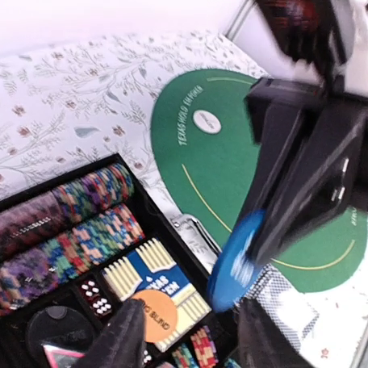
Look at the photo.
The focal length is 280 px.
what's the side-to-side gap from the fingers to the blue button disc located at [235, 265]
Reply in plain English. Best guess: 0.018m right.
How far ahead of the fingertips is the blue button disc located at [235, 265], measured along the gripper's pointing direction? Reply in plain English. Around 0.020m to go.
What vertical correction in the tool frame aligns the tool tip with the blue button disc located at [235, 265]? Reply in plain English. About 0.005m up.
